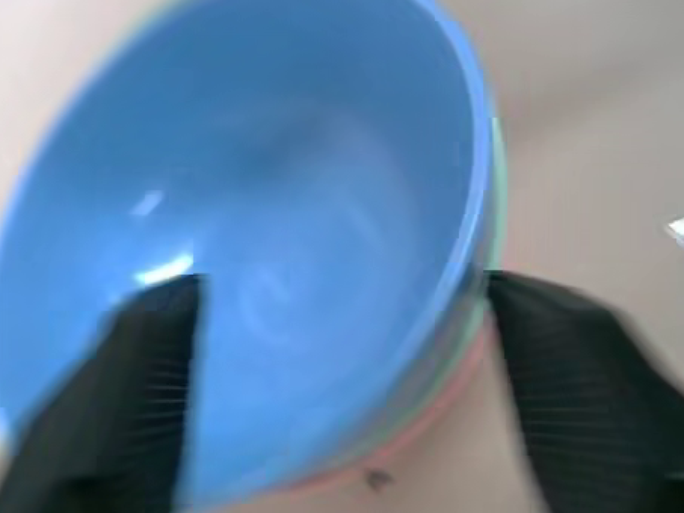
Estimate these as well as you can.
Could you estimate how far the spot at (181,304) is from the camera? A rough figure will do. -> About 3in from the camera.
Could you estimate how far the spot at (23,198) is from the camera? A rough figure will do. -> About 7in from the camera.
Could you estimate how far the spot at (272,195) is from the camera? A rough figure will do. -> About 7in from the camera.
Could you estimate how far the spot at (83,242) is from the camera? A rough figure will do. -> About 7in from the camera.
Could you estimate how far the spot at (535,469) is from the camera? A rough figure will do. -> About 4in from the camera.
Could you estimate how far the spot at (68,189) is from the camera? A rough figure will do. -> About 7in from the camera.
